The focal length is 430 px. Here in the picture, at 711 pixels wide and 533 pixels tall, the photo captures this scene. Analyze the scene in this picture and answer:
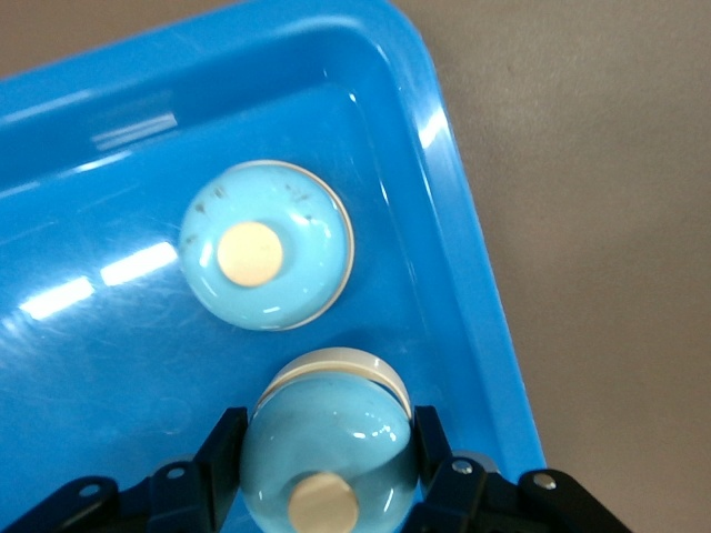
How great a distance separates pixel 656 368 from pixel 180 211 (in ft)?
0.689

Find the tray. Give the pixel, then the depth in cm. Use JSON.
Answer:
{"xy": [99, 366], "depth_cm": 17.5}

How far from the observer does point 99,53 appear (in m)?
0.131

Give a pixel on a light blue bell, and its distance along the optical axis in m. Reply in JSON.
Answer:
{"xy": [328, 444], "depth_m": 0.124}

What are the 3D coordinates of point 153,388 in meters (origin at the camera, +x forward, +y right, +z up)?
(0.177, -0.085, -0.050)

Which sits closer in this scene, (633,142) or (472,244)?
(472,244)

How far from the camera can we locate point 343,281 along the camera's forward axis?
15.3cm

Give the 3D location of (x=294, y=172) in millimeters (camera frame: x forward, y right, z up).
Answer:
(146, -21, 32)

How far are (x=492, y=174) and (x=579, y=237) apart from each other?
0.148 ft

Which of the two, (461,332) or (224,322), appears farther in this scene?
(224,322)

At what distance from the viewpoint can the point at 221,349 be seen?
6.93 inches

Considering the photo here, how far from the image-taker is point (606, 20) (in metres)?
0.170

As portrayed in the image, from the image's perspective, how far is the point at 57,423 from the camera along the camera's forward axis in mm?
177

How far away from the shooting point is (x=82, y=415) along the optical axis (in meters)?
0.177

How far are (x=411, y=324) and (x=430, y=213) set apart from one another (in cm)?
5.1

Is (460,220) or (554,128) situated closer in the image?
(460,220)

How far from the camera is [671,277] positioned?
180 mm

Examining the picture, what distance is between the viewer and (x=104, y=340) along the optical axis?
17.4 cm
